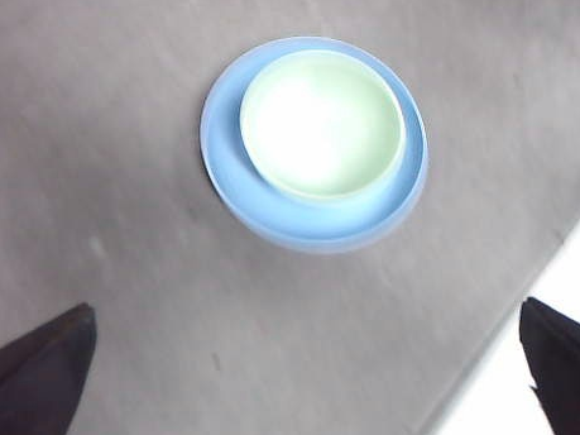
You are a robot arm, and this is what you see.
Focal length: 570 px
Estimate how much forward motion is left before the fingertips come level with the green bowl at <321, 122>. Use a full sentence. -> The forward offset of the green bowl at <321, 122> from the gripper's fingertips along the approach axis is 416 mm.
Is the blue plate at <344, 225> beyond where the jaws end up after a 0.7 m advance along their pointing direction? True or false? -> false
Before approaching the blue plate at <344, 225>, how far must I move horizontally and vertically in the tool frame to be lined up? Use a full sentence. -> The sideways and vertical offset from the gripper's axis to the blue plate at <344, 225> is 29 mm to the right and 142 mm down.
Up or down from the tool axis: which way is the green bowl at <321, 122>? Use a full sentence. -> In the gripper's frame, the vertical direction toward the green bowl at <321, 122> is down.
